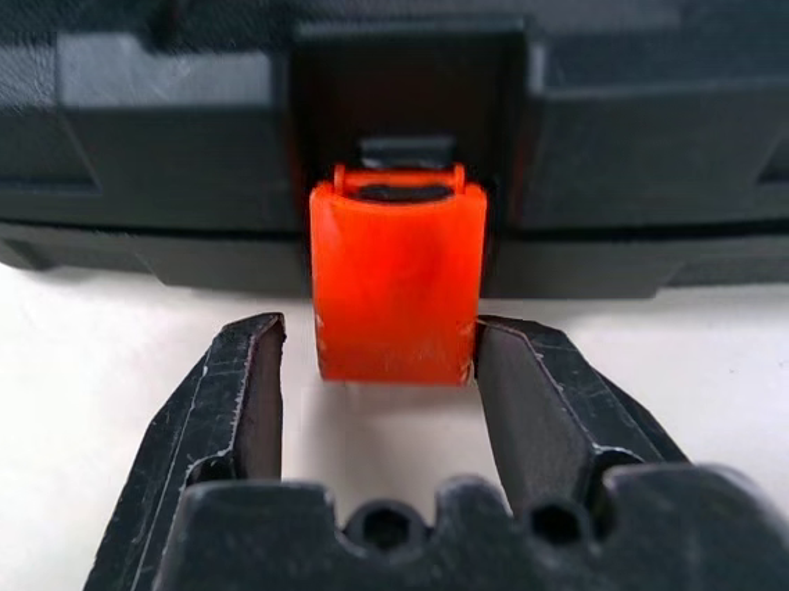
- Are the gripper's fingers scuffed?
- Yes, along their edges.
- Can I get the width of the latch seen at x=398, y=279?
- 28 millimetres
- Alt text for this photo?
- Gripper reaching for an orange latch on a black case
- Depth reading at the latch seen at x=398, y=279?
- 92 millimetres
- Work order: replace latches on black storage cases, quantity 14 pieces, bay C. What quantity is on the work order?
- The work order lists a quantity of 14 pieces.
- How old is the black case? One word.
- Unknown
